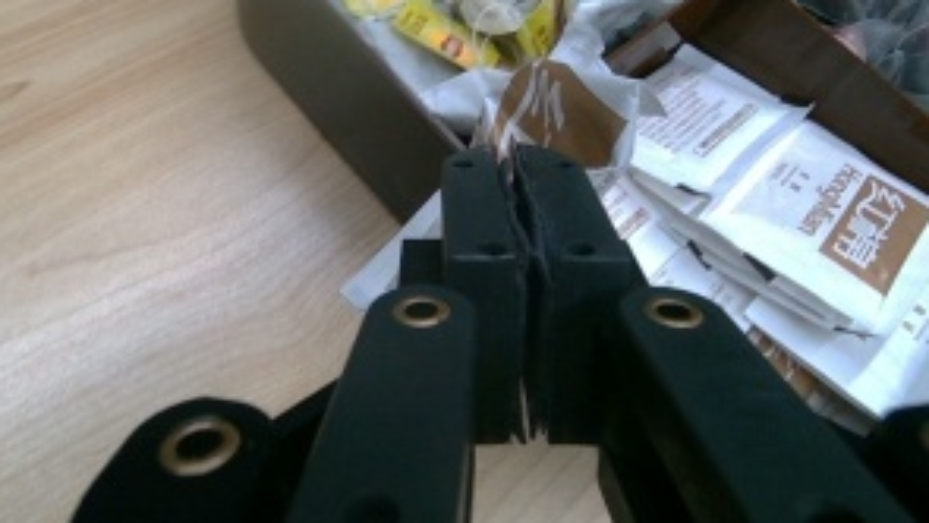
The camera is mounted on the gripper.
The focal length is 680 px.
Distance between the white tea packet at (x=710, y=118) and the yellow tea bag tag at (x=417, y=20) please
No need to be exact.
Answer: 10 cm.
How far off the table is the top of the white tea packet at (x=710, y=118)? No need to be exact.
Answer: 4 cm.
